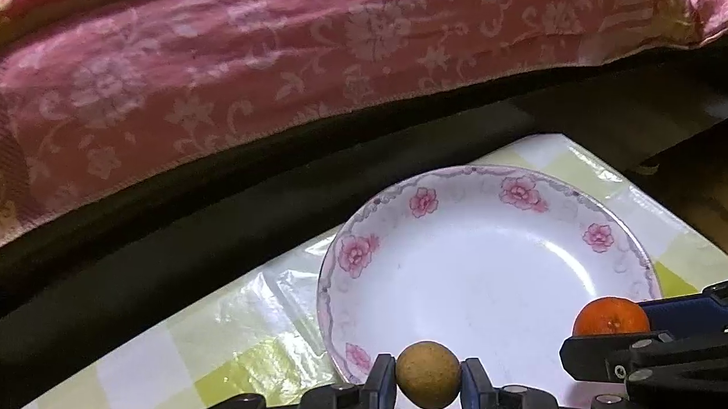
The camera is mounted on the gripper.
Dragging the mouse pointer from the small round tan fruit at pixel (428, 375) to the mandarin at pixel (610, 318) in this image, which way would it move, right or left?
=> right
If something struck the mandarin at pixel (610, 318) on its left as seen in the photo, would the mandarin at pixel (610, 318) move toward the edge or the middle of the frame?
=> the edge
